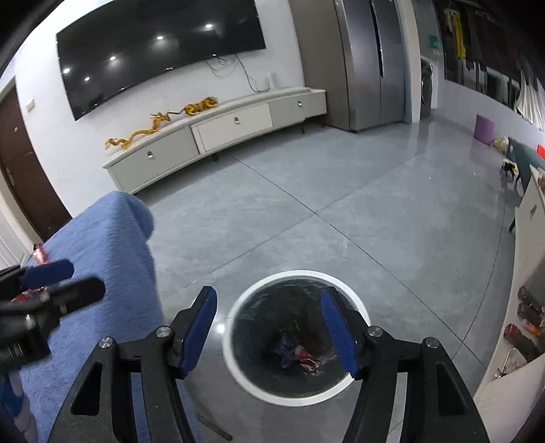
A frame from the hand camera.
Q1. which one closer to camera, pixel (x=109, y=196) or pixel (x=124, y=139)?
A1. Pixel (x=109, y=196)

Q2. depth of pixel (x=404, y=178)
(Unit: m)
A2. 1.011 m

Q3. Distance of pixel (x=171, y=227) from the lens? (Unit: m)
A3. 1.037 m

Q4. Range to pixel (x=278, y=101)? (Unit: m)
A4. 1.368 m

Q5. what is distance of pixel (x=115, y=259) to the camera
(Unit: m)
A5. 0.224 m

